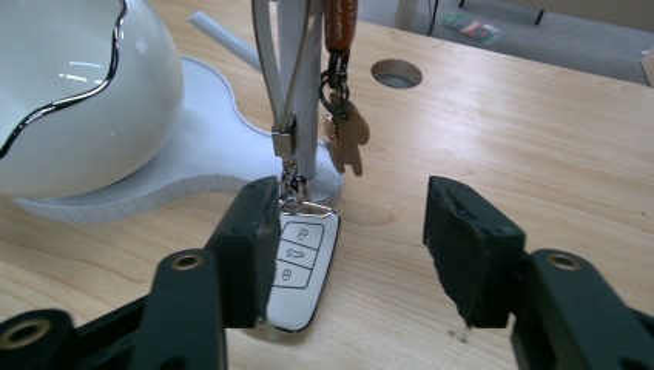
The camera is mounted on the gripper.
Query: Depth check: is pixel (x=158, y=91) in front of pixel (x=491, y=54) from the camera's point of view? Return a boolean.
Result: true
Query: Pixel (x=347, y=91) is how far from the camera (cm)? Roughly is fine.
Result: 17
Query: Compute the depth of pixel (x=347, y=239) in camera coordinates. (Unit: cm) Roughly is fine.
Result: 21
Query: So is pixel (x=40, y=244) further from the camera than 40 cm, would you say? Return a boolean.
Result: false
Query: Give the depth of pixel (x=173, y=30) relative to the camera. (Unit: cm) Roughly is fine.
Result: 35
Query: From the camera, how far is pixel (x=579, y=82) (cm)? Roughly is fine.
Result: 33
